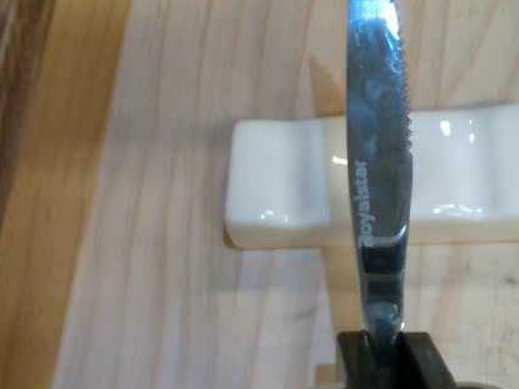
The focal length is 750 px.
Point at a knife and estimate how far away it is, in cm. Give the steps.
Pixel: (379, 134)
Edge pixels: (349, 161), (411, 159)
Apparent span = sqrt((411 - 349)**2 + (161 - 159)**2) = 62 px
Real span ~ 1.3 cm
Distance from the camera = focal length * real span / apparent span = 750 * 1.3 / 62 = 15.7 cm
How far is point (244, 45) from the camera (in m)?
0.289
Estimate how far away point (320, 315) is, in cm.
25.4
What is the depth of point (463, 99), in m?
0.267
